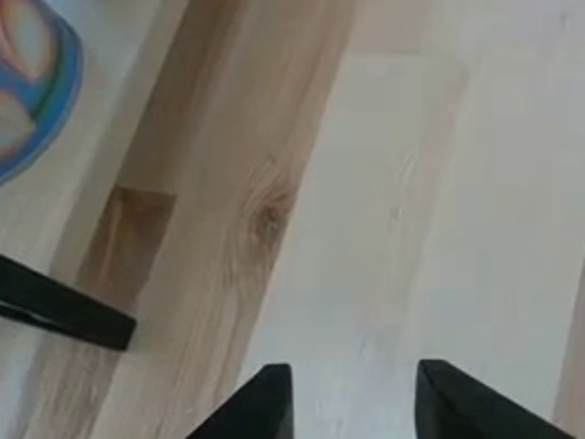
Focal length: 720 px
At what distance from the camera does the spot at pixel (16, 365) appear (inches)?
9.5 in

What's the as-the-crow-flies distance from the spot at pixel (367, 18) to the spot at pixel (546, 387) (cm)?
13.6 cm

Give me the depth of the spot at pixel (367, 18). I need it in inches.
9.7 in

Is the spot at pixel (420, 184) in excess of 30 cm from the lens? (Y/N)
N

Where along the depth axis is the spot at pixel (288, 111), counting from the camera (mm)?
243 mm

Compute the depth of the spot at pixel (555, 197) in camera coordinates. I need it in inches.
7.8 in

